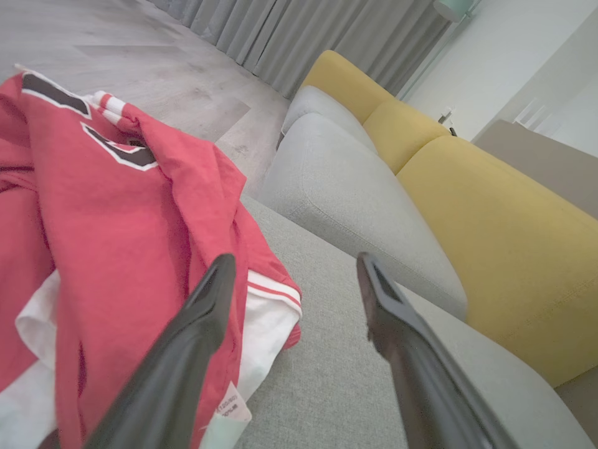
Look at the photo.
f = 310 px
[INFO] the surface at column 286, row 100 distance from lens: 3288 millimeters
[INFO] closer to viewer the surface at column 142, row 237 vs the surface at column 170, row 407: The surface at column 170, row 407
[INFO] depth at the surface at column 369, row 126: 2449 millimeters
